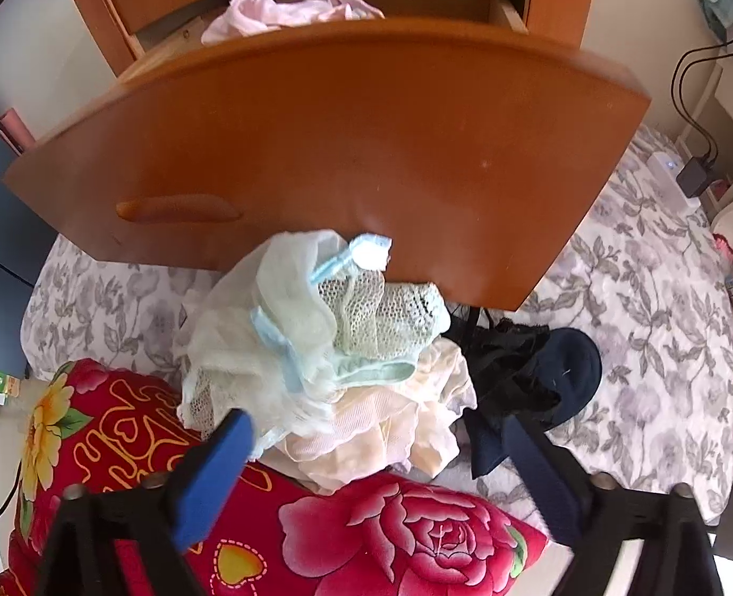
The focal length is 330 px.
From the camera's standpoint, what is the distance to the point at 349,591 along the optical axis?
9.8 cm

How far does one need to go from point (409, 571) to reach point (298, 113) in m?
0.189

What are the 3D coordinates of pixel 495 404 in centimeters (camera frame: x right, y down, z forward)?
(10.0, 8.2, 23.0)

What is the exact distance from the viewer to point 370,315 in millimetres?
157

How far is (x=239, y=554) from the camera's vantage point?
0.105m

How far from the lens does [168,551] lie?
4.1 cm

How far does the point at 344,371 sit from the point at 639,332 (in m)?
0.338

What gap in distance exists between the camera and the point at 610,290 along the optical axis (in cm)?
29.4

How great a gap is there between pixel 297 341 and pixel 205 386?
5.7 cm

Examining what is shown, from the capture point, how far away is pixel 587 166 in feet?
0.246

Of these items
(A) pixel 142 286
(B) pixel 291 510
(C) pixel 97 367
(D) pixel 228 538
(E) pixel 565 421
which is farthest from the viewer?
(A) pixel 142 286

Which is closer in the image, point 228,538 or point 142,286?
point 228,538

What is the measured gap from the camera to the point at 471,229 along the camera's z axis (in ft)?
0.394

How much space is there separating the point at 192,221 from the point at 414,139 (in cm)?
12.7

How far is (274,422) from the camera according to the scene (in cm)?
12.2

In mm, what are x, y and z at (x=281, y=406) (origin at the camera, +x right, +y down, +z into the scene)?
(-35, 44, 124)

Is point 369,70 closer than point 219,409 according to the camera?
Yes

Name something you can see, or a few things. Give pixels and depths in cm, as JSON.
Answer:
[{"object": "red flowered cushion", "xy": [370, 544], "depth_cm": 12.2}]
